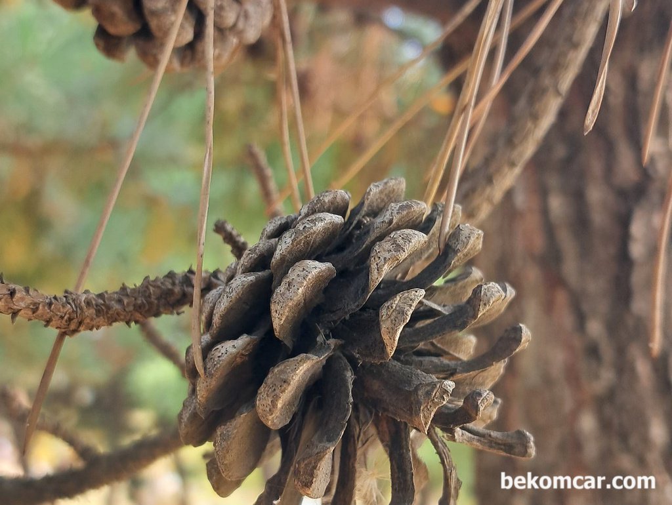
depth to the brown pine needle near <284, 125> - 0.159 metres
